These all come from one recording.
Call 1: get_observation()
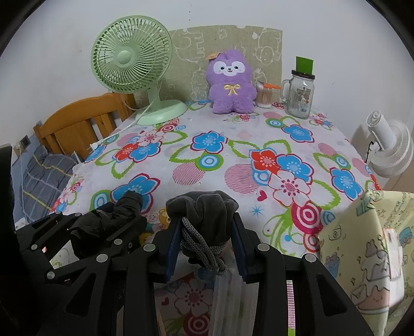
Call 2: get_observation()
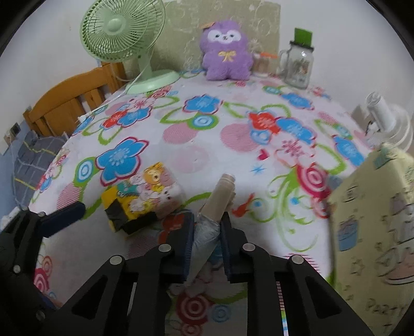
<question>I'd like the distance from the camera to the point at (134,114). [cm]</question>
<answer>Roughly 28.3 centimetres.</answer>
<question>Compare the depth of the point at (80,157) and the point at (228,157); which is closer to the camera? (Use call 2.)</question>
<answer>That would be the point at (228,157).</answer>
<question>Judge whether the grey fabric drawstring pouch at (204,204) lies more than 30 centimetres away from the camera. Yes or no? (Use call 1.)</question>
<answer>no</answer>
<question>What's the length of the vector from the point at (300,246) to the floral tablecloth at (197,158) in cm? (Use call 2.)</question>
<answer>About 15.0 centimetres.</answer>
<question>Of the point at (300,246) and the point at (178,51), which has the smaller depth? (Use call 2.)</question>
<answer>The point at (300,246) is nearer the lens.</answer>
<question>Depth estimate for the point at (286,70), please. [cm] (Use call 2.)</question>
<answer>33.9 centimetres or so.</answer>
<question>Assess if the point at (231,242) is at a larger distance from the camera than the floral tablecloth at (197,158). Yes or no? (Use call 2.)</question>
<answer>no</answer>
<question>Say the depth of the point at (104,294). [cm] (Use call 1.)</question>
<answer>It's 4.2 centimetres away.</answer>
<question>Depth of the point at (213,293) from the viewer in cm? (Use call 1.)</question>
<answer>Estimated at 13.0 centimetres.</answer>
